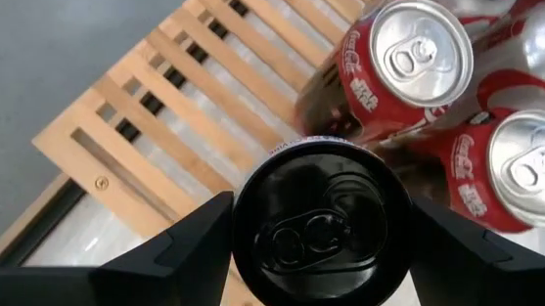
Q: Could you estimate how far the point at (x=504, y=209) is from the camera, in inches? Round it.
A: about 6in
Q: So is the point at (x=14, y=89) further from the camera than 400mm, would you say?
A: yes
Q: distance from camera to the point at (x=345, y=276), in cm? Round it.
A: about 9cm
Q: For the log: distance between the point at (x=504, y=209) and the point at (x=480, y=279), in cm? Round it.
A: about 10cm
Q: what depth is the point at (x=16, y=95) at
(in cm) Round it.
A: about 107cm
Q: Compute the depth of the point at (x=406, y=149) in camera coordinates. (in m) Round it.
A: about 0.20m
